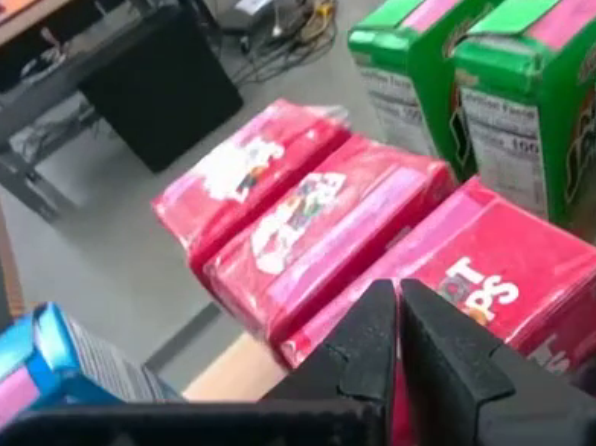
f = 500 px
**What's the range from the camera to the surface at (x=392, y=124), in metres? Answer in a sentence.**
Measured from the camera, the surface at (x=392, y=124) is 0.240 metres away.

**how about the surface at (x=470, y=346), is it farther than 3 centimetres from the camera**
yep

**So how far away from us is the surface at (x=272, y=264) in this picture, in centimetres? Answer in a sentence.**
In this image, the depth of the surface at (x=272, y=264) is roughly 14.2 centimetres.

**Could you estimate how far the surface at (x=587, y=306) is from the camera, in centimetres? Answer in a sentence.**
The range from the camera to the surface at (x=587, y=306) is 10.5 centimetres.

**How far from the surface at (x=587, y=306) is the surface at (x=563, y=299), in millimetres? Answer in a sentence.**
The segment joining the surface at (x=563, y=299) and the surface at (x=587, y=306) has a length of 10 millimetres.

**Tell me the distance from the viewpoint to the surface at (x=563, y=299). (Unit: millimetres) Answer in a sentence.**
The surface at (x=563, y=299) has a depth from the camera of 100 millimetres.

